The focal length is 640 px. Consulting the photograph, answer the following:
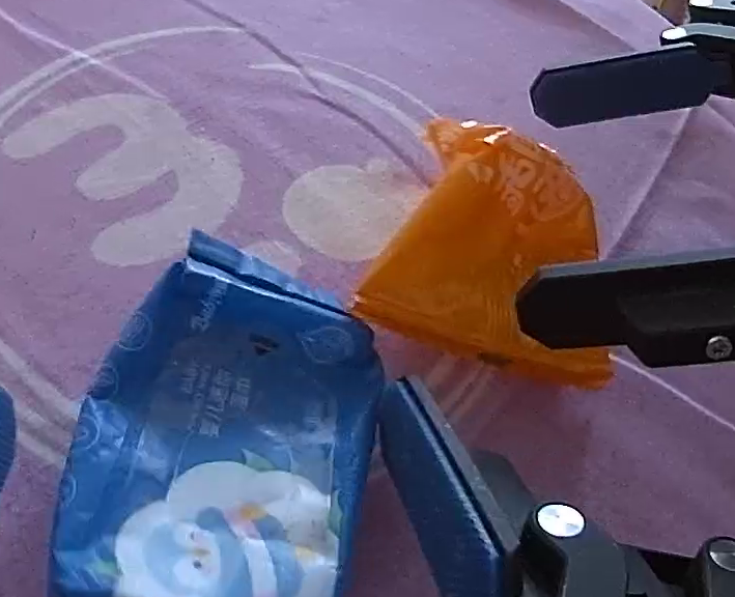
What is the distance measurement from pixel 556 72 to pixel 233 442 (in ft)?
0.458

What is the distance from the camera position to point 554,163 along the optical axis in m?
0.152

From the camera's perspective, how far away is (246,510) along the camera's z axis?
105 mm

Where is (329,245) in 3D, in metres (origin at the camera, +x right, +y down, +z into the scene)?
(-0.010, -0.014, 0.164)

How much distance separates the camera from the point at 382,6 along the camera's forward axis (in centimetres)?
22.7

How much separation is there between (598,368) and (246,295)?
0.090 m

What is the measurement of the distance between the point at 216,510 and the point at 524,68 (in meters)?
0.191

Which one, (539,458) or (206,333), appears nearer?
(206,333)

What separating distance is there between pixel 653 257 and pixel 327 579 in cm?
8.2

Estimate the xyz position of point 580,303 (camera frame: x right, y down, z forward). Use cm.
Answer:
(4.3, 0.2, 12.4)

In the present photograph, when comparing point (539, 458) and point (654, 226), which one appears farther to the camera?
point (654, 226)

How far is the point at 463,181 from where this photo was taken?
14.5 centimetres

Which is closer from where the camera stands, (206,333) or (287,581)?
(287,581)

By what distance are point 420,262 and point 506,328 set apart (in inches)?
1.04

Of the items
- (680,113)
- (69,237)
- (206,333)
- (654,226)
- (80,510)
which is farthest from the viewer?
(680,113)

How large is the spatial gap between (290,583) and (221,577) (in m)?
0.011

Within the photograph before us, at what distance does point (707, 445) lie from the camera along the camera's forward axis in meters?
0.160

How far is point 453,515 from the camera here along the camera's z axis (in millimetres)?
90

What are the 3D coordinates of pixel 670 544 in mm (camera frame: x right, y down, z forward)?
(81, 62, 143)

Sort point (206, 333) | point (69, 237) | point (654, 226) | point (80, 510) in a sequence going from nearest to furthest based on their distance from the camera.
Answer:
point (80, 510), point (206, 333), point (69, 237), point (654, 226)

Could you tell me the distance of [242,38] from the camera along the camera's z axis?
0.654ft

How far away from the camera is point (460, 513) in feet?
0.290

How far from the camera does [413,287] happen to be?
0.142m
